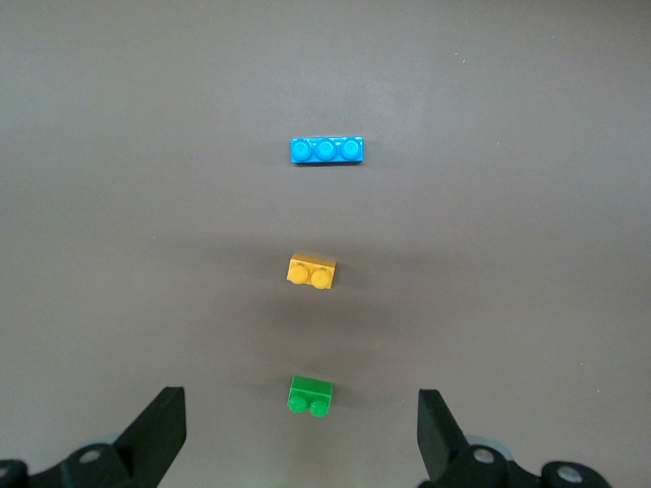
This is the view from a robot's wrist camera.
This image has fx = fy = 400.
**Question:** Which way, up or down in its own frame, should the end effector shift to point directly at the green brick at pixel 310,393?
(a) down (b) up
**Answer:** (a) down

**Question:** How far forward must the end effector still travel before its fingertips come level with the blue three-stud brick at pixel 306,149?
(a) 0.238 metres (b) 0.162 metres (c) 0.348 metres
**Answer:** (c) 0.348 metres

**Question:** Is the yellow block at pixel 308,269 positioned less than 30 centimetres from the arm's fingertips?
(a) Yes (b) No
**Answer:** (b) No

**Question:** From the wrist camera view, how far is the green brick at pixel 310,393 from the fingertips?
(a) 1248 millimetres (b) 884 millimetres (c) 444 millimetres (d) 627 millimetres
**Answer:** (c) 444 millimetres

